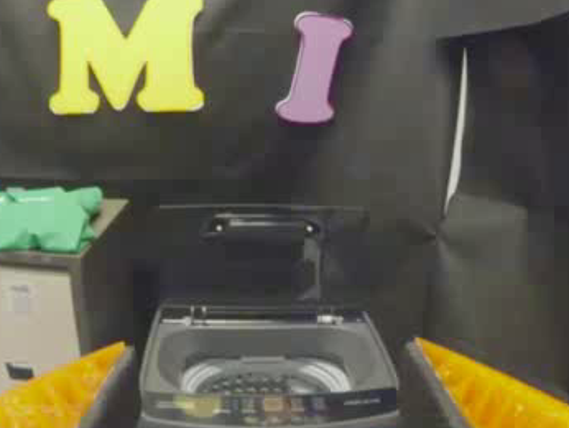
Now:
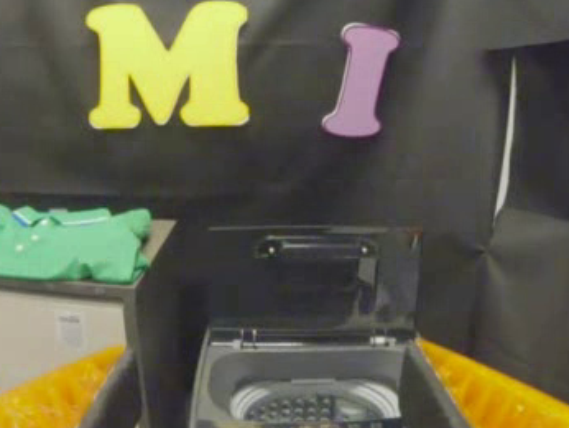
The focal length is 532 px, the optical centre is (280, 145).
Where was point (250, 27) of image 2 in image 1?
[206, 15]
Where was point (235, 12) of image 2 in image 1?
[192, 1]
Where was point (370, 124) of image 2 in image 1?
[323, 110]
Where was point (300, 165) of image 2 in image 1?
[253, 150]
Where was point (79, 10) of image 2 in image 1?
[42, 0]
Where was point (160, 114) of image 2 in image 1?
[117, 100]
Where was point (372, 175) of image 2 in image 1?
[324, 160]
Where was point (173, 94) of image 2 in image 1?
[130, 80]
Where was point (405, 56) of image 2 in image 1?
[358, 44]
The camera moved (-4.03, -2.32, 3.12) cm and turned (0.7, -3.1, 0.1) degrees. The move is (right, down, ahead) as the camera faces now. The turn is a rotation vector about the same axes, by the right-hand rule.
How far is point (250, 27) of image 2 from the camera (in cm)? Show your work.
Same point in image 1: (206, 15)
Lens distortion: too large to triangulate
Depth by eye ~ 112.1 cm
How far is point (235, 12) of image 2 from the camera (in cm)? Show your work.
Same point in image 1: (192, 1)
Lens distortion: too large to triangulate
Depth by eye ~ 111.7 cm
